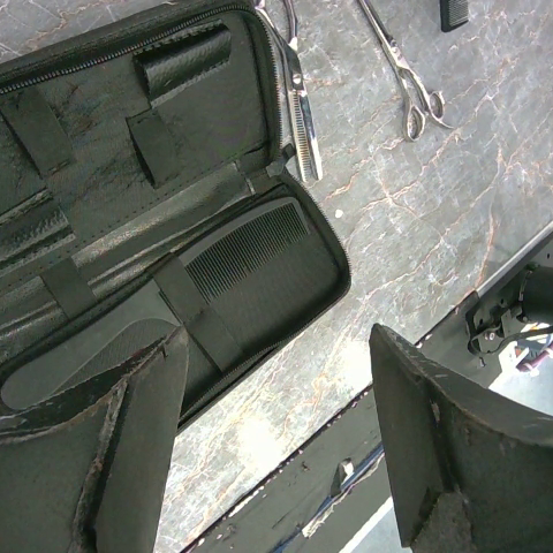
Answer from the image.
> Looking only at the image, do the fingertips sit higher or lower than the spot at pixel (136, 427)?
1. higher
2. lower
1. higher
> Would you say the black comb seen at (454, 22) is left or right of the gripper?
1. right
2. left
1. right
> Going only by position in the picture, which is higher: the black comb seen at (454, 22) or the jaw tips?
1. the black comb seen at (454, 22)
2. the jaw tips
1. the black comb seen at (454, 22)
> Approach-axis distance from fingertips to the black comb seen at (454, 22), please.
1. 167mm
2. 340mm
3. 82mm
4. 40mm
2. 340mm
